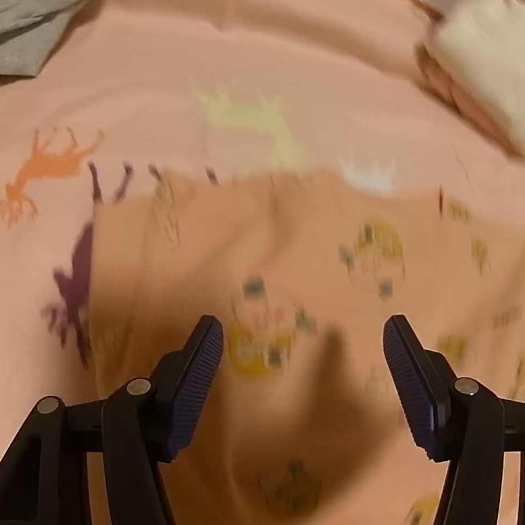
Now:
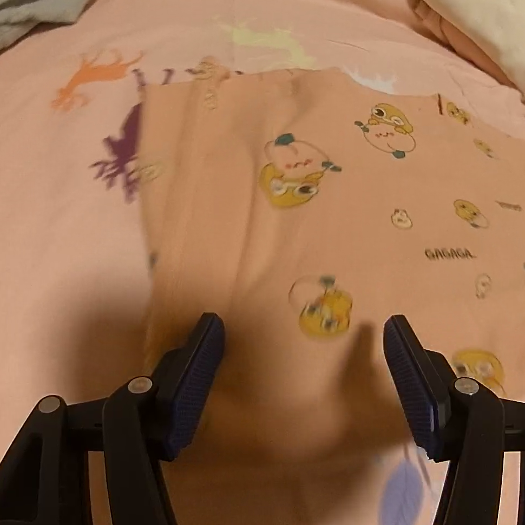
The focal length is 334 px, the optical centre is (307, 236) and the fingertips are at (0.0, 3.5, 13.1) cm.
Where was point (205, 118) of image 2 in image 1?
[164, 260]
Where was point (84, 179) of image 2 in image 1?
[36, 329]
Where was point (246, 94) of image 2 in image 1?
[216, 215]
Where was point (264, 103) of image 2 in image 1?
[237, 226]
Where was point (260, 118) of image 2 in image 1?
[230, 250]
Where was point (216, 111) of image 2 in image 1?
[177, 250]
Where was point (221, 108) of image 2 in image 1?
[184, 244]
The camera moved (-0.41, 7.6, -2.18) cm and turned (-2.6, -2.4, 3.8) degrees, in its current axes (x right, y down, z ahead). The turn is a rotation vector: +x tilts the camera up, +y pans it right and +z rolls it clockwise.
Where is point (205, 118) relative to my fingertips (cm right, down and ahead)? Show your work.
In image 1: (164, 260)
Lens distortion: too large to triangulate
Depth by eye ≈ 17.4 cm
Right of the camera ≈ -5.8 cm
Down from the camera ≈ -6.6 cm
From the fingertips = (right, down, depth) − fingertips = (-5.8, -6.6, 17.4) − (0.0, 3.5, 13.1) = (-5.8, -10.1, 4.3) cm
Would closing now pinch that exact spot? no
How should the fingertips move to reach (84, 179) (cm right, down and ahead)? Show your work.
In image 1: (36, 329)
Lens distortion: too large to triangulate
Depth by eye ≈ 14.4 cm
Right of the camera ≈ -11.6 cm
Down from the camera ≈ -3.0 cm
From the fingertips = (right, down, depth) − fingertips = (-11.6, -3.0, 14.4) − (0.0, 3.5, 13.1) = (-11.6, -6.5, 1.3) cm
Would closing now pinch that exact spot? no
